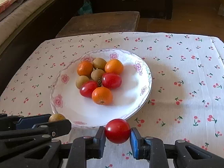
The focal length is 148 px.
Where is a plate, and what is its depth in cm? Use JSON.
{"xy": [135, 81], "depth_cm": 26.8}
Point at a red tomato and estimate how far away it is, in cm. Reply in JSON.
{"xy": [118, 130], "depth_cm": 13.5}
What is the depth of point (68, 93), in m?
0.277
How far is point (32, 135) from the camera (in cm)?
10.9
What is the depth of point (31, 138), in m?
0.095
